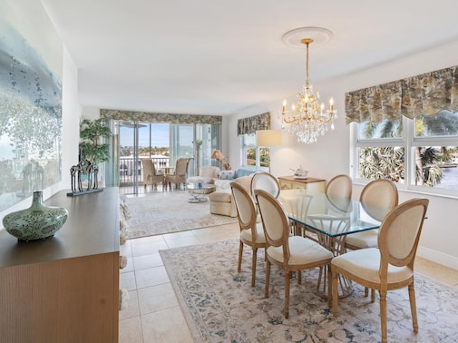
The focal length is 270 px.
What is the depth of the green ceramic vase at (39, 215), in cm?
129.1
